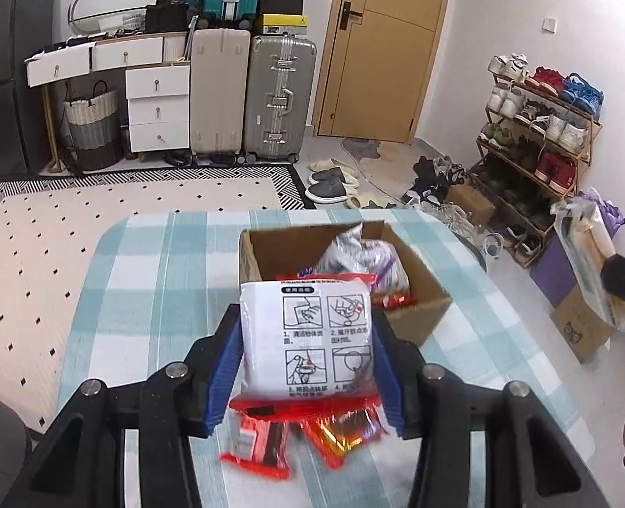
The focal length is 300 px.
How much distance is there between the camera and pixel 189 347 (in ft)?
1.286

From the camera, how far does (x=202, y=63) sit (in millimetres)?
1483

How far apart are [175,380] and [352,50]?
2.731 metres

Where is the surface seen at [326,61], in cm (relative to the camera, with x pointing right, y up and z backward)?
(12.3, 160.4, -215.1)

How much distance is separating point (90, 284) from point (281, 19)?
1.941 m

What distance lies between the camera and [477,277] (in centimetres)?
62.8

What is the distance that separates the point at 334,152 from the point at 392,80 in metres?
0.956

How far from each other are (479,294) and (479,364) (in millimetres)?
189

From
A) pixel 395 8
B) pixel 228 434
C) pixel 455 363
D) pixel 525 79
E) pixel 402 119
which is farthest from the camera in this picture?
pixel 402 119

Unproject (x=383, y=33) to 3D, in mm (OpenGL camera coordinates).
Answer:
(642, 1915, -2060)

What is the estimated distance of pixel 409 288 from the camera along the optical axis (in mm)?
442

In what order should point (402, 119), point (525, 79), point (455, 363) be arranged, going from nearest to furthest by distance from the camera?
point (455, 363) → point (525, 79) → point (402, 119)

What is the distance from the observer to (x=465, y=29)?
1.886 m

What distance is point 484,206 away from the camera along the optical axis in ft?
5.557

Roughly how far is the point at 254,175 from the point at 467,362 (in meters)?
1.774

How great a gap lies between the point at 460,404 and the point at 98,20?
2.527 metres

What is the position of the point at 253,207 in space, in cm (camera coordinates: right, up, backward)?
(-33.8, 26.3, -168.4)

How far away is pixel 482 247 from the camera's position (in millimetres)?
1458

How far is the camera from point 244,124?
188.2cm

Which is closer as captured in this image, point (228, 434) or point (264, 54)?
point (228, 434)

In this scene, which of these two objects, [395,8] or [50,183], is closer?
[50,183]

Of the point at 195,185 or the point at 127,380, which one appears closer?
the point at 127,380

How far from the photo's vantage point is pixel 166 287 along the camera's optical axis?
462 millimetres
